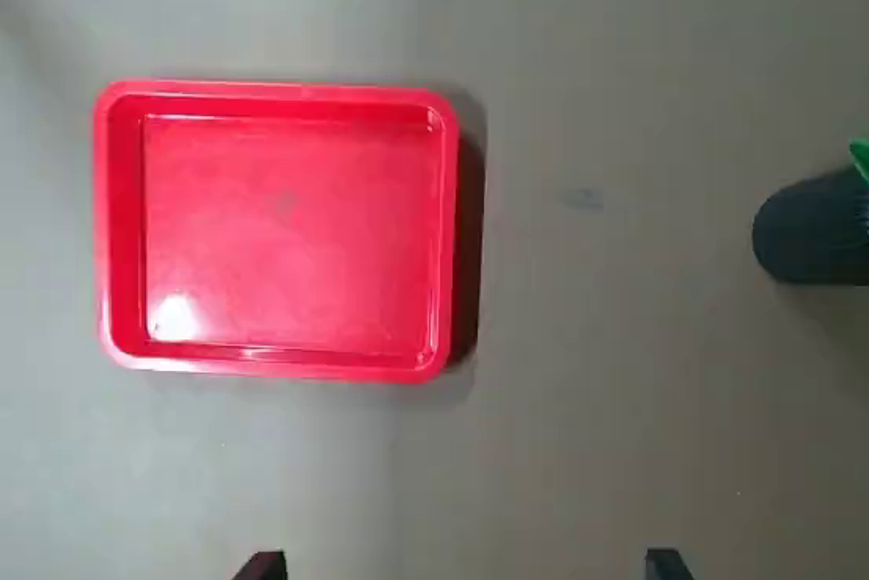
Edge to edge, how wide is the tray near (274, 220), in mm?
329
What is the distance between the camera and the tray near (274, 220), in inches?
22.8
